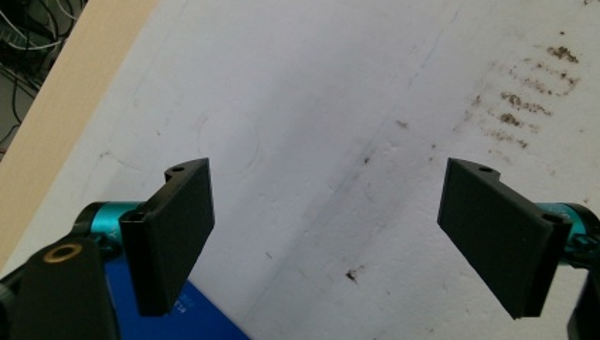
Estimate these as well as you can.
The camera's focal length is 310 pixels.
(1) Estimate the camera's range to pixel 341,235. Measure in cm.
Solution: 20.1 centimeters.
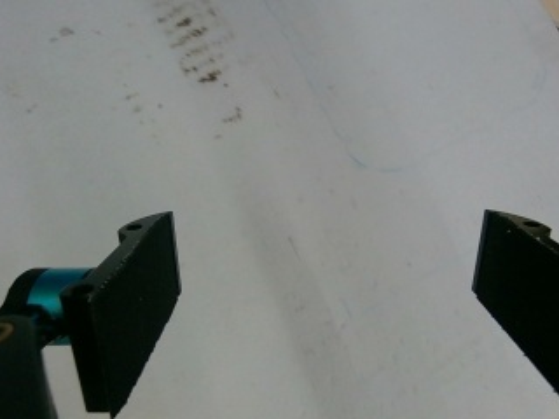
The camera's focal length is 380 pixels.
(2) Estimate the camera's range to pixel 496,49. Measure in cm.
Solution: 28.6 centimeters.
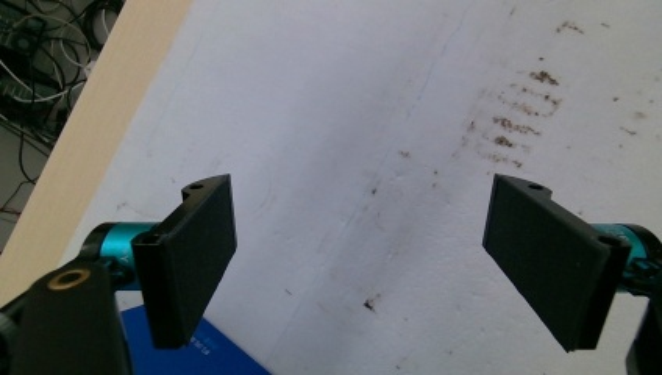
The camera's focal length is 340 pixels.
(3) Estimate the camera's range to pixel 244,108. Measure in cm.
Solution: 26.0 centimeters.
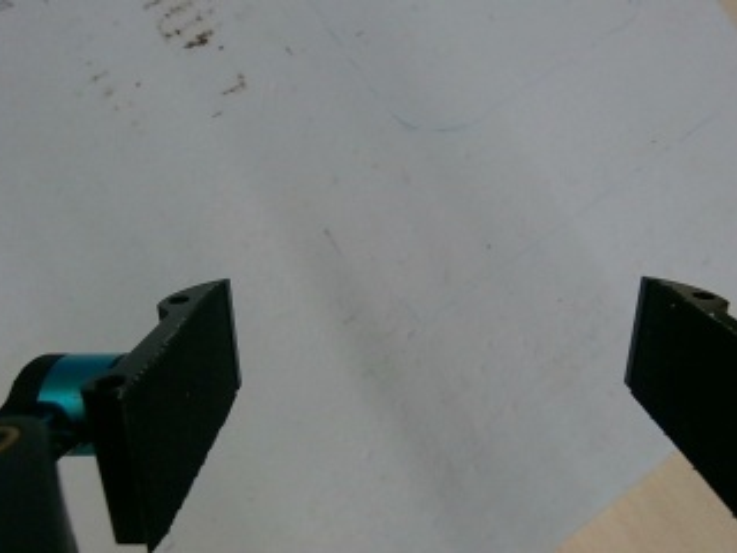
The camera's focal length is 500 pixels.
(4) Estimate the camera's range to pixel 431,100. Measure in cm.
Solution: 26.6 centimeters.
